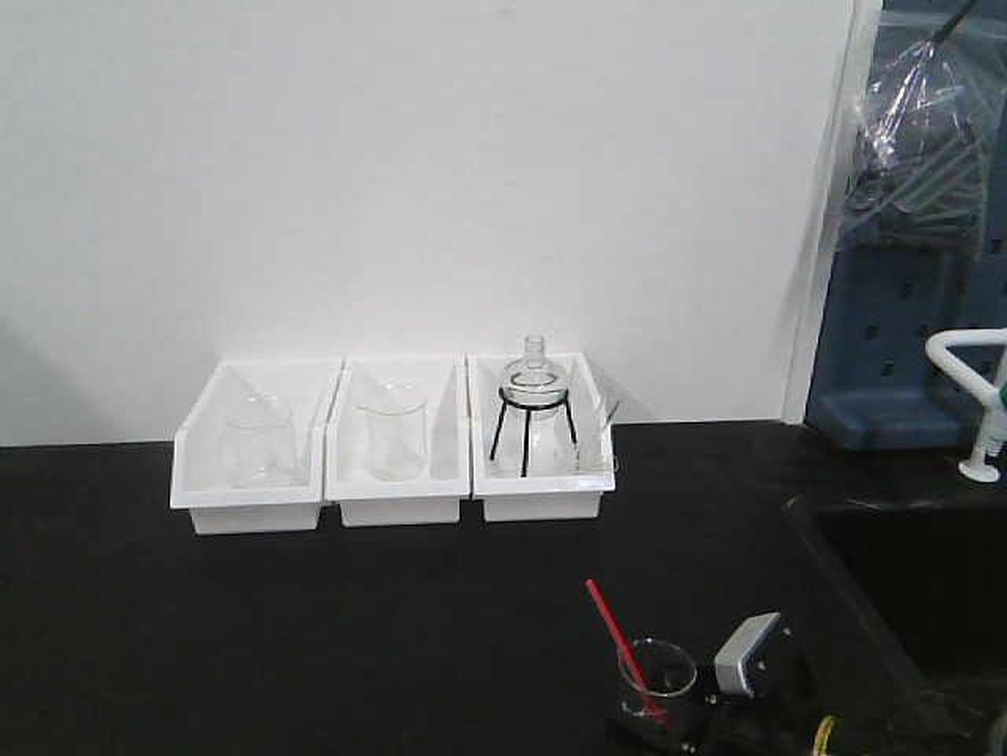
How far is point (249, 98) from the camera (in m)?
0.88
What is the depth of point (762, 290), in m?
1.01
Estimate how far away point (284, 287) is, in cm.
96.3
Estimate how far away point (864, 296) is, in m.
1.00
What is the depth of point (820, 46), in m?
0.90
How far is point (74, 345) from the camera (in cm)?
97.2
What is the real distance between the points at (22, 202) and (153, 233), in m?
0.14
